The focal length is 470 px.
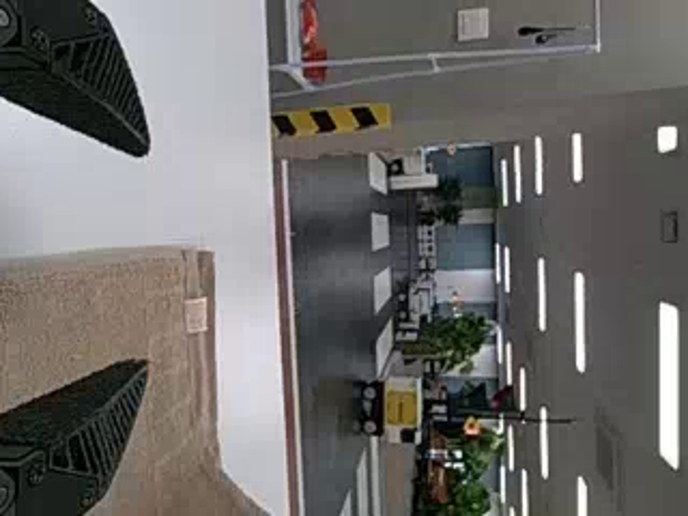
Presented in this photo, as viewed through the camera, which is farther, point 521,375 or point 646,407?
point 521,375

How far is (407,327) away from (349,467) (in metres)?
4.626

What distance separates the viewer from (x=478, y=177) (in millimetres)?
9546

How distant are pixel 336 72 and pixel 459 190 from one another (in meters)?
8.000

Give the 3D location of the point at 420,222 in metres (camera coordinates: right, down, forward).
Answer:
(1.602, -0.751, 9.927)

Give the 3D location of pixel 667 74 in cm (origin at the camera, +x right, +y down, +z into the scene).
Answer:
(123.2, -70.2, 180.0)

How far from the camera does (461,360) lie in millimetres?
8816

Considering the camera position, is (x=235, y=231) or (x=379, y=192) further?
(x=379, y=192)

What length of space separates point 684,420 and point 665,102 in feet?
8.617

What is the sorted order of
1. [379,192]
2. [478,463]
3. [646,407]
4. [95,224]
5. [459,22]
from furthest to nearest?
[478,463]
[379,192]
[646,407]
[459,22]
[95,224]

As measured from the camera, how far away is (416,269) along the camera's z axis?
9878 mm

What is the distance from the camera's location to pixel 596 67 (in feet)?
6.083

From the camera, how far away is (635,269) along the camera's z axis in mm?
4312

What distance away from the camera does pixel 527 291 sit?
28.128 feet

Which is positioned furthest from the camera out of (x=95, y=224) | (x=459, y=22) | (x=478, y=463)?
(x=478, y=463)

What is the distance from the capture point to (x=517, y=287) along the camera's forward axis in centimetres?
850.1

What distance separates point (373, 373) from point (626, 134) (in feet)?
13.533

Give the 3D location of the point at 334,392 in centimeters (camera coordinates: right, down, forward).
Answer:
(-9.4, 124.2, 430.6)

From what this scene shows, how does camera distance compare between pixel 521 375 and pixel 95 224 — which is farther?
pixel 521 375

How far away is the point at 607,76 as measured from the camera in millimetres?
1847

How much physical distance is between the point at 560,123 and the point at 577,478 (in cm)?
564.8

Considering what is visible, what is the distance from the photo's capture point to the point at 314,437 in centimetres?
363.7

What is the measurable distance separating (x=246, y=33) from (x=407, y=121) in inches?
63.74
